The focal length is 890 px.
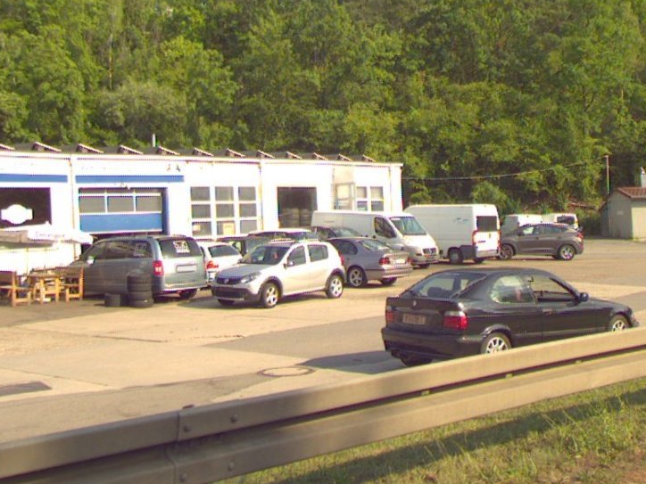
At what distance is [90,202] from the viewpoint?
29.8 m

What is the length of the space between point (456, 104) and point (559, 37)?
10.8m

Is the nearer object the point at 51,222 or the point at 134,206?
the point at 51,222

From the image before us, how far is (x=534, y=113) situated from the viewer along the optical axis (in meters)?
77.9

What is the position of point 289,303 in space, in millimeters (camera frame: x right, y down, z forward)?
(-856, 1479, 22486)

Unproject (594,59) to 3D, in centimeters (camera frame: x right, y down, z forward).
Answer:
(2082, -1353, 6799)

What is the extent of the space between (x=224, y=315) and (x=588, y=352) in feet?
30.2

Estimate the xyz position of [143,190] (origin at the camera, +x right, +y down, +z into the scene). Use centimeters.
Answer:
(-695, -194, 3379)

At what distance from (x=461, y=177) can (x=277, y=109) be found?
15.7m

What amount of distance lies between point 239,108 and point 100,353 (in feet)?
199

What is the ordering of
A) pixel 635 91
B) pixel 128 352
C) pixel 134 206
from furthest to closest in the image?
pixel 635 91, pixel 134 206, pixel 128 352

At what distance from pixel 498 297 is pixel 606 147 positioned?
201ft

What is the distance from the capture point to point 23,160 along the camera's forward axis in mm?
27616

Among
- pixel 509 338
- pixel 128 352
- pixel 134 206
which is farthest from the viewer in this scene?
pixel 134 206

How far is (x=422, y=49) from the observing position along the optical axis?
7927cm

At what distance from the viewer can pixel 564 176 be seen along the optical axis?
6892 cm

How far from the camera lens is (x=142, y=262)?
2346 cm

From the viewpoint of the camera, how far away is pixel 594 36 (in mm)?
68860

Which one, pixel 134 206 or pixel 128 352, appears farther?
pixel 134 206

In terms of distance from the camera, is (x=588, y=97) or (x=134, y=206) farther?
(x=588, y=97)

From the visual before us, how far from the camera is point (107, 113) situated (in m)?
71.5

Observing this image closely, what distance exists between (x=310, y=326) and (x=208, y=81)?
51.8 m

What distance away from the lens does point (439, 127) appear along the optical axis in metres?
70.0
